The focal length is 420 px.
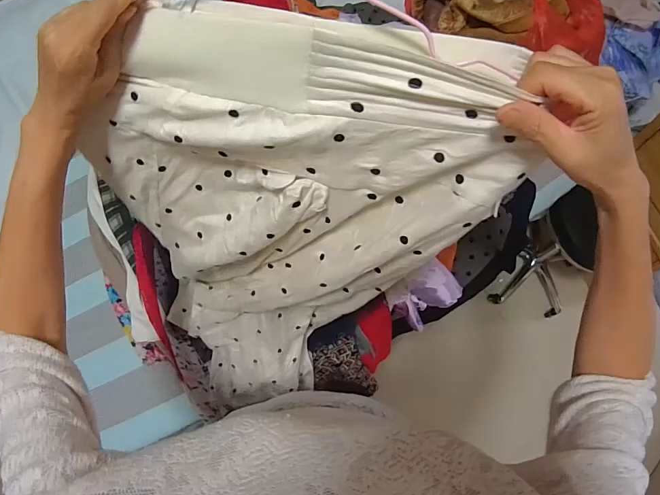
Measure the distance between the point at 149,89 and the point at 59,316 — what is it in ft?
0.68

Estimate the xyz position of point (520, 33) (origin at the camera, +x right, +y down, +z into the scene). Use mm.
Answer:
(387, -431, 707)

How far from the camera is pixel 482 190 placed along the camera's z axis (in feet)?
0.96

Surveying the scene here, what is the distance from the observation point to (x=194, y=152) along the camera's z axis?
1.152ft

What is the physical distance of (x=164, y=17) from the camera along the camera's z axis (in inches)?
9.34

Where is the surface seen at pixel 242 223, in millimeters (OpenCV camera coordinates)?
(-86, -23, 404)

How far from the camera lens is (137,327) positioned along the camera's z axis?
767mm

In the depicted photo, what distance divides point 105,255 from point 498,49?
821 mm

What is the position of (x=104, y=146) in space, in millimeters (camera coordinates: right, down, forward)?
(-210, -90, 339)

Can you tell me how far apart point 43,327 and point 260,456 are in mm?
207

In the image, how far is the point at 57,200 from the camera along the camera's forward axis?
280mm

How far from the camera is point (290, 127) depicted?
277 mm

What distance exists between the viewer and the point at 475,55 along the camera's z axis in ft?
0.80

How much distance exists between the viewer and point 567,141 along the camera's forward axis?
21.2cm

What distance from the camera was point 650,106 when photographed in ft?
3.14

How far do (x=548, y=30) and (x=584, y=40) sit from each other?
0.368 feet
